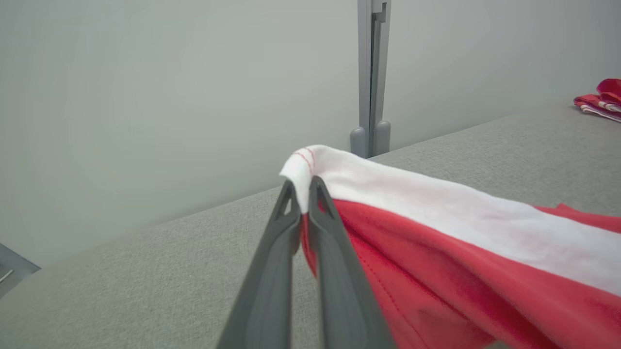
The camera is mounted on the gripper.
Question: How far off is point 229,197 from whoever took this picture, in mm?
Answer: Looks like 635 millimeters.

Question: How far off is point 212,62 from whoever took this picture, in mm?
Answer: Looks like 428 millimeters.

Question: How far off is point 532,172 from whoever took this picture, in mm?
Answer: Looks like 255 millimeters.

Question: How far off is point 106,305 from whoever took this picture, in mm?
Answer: Looks like 210 millimeters.

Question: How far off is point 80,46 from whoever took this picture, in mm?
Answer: Looks like 365 millimeters.

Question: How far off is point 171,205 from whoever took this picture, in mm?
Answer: Looks like 612 millimeters.

